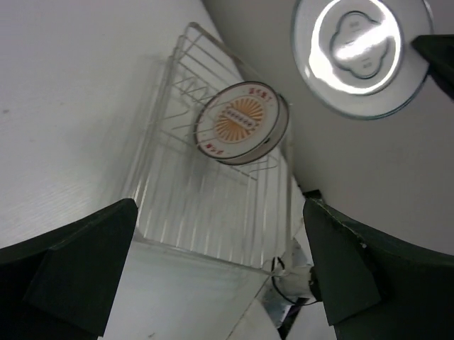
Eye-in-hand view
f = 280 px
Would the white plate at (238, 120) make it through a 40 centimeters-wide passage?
Yes
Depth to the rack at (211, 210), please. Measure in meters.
~0.549 meters
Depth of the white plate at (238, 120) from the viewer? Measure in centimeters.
~53.3 centimeters
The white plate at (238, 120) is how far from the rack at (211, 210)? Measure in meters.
~0.185 meters
